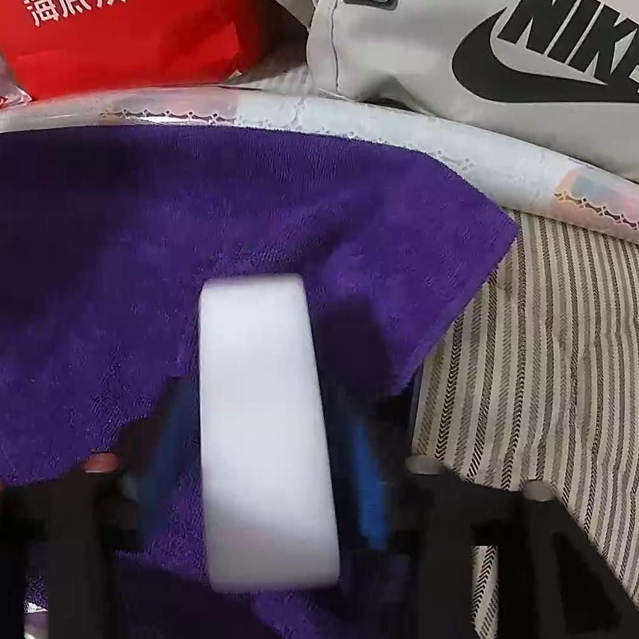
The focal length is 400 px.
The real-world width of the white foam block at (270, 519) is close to 3 centimeters.
